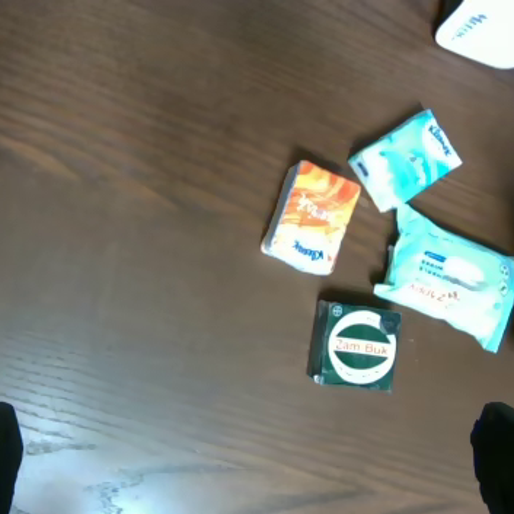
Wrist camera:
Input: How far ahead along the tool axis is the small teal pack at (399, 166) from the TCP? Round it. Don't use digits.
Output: Twenty-nine centimetres.
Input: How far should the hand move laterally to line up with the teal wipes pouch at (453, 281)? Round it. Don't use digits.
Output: Seventeen centimetres to the right.
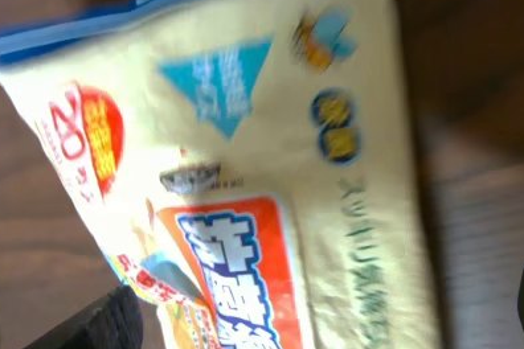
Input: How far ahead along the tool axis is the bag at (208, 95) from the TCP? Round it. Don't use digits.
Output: Four centimetres.
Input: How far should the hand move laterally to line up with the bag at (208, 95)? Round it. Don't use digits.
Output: Three centimetres to the left.
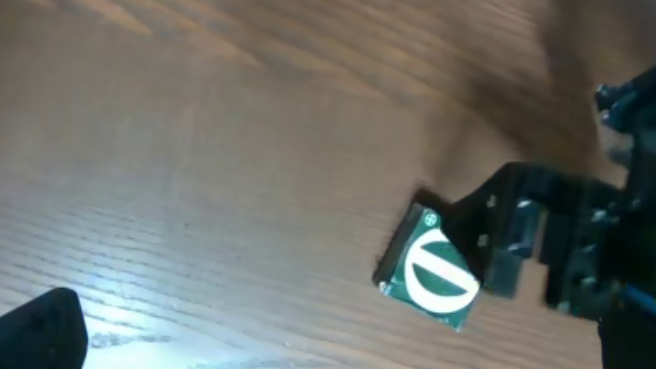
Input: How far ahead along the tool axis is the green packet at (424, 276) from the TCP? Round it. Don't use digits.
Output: Twenty centimetres.
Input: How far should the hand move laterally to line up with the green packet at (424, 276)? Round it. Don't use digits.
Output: Six centimetres to the right.
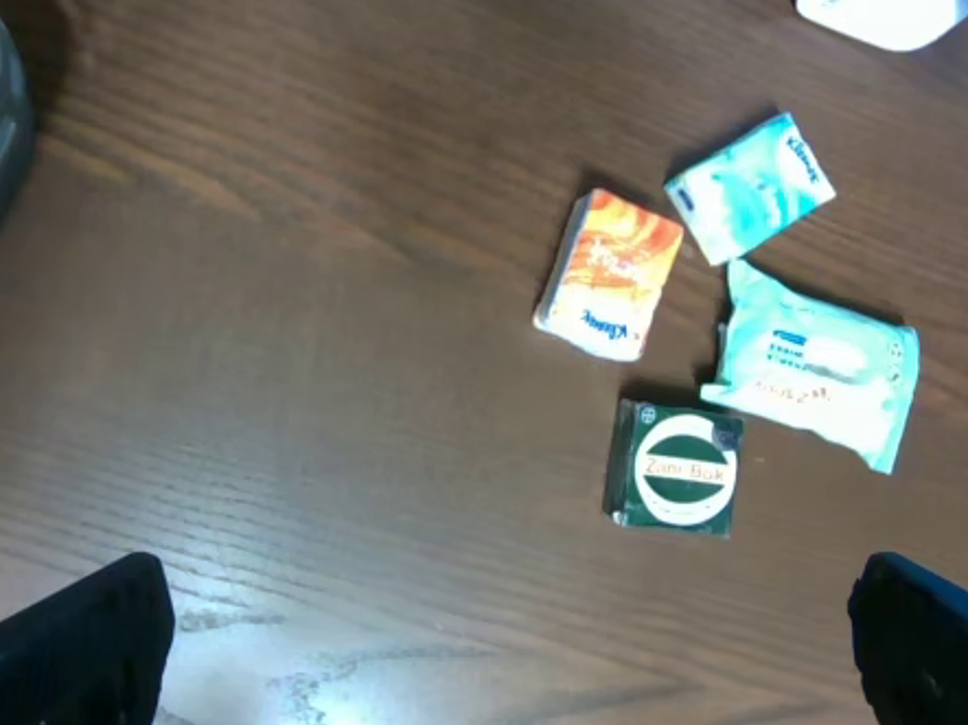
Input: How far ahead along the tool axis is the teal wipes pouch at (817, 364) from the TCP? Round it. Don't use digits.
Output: Twenty-six centimetres.
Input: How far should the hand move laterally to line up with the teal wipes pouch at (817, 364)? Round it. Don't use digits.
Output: Sixteen centimetres to the right.
